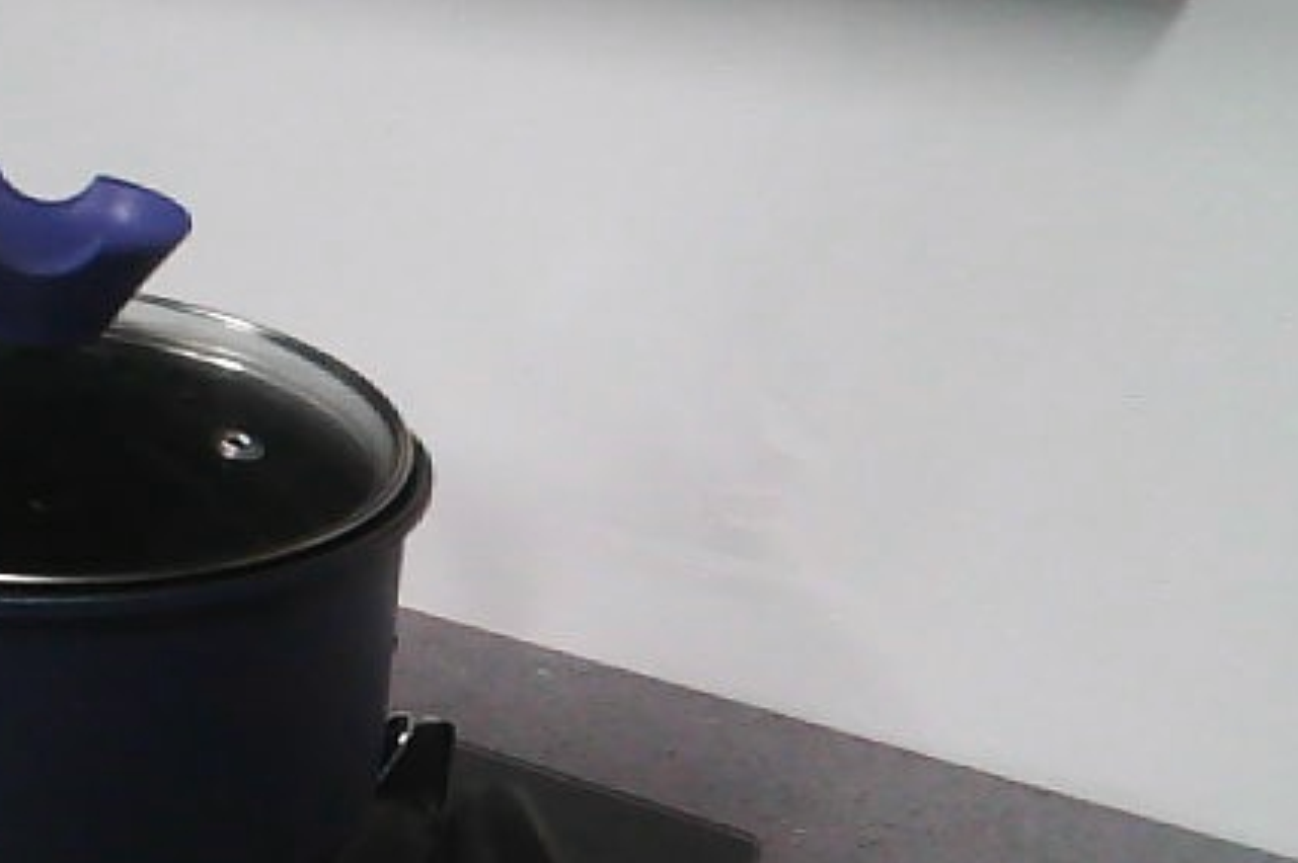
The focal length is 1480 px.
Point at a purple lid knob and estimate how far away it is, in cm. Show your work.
Position in the image: (37, 271)
Opposite edges: (20, 340), (39, 198)
Apparent size = √((39 - 20)² + (340 - 198)²) = 143 px
True size ≈ 2.9 cm
Depth = focal length · true size / apparent size = 1480 · 2.9 / 143 = 30.0 cm
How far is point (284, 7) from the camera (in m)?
0.556
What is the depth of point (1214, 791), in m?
0.506
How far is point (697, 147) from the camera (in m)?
0.509
